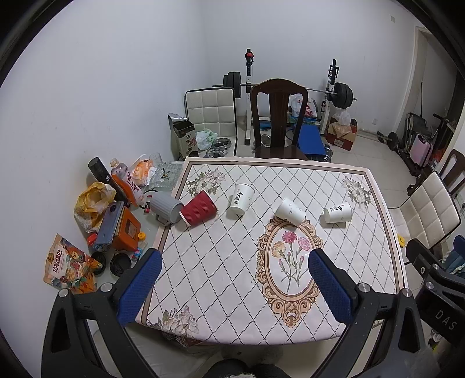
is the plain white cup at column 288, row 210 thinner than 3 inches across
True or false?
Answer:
True
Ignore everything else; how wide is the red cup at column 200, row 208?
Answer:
3.1 inches
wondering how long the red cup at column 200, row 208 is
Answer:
4.3 inches
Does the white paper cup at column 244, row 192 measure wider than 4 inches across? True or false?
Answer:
False
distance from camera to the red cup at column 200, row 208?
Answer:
21.6 inches
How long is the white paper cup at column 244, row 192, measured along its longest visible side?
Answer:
4.0 inches
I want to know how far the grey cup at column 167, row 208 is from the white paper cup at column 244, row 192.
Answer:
10.1 inches
